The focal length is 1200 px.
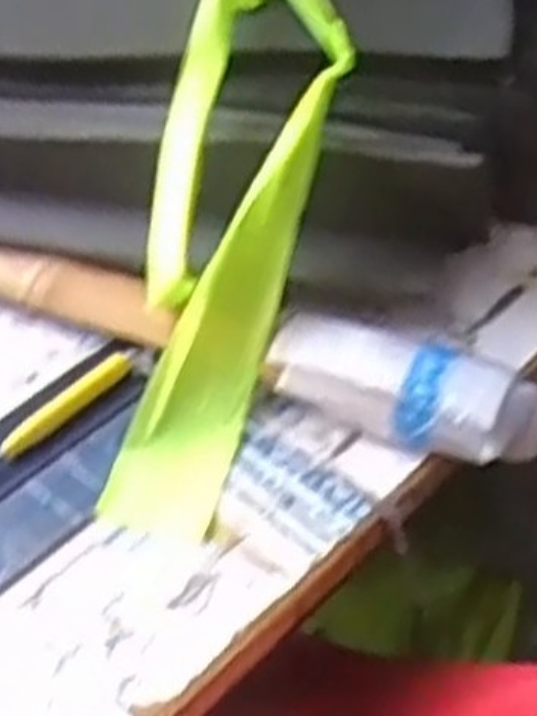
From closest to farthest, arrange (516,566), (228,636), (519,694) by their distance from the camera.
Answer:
(228,636), (519,694), (516,566)

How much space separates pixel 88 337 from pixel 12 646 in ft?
0.567

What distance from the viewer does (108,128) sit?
0.600 metres

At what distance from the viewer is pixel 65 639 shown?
467 millimetres

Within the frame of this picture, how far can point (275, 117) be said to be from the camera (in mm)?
587

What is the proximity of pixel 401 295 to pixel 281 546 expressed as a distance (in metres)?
0.149

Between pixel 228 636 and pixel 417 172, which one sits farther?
pixel 417 172

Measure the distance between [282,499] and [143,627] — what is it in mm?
86

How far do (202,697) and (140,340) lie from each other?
18.2cm

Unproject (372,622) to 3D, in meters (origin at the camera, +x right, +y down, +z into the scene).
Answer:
(0.088, 0.225, 1.011)

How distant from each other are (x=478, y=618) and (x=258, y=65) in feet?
1.902

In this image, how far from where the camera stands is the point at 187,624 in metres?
0.472

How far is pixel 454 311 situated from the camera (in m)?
0.591

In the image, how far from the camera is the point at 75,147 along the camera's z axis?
0.609 metres

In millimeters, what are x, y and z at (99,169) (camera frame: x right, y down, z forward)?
(-87, -97, 615)

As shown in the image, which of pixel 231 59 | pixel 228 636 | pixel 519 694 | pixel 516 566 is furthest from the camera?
pixel 516 566

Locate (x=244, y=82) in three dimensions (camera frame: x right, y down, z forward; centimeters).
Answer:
(-1.2, -13.5, 59.5)

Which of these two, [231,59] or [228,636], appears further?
[231,59]

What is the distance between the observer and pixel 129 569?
1.604ft

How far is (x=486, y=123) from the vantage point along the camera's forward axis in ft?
1.925

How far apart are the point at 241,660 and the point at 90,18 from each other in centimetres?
36.7

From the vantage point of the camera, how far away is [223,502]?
0.516 m
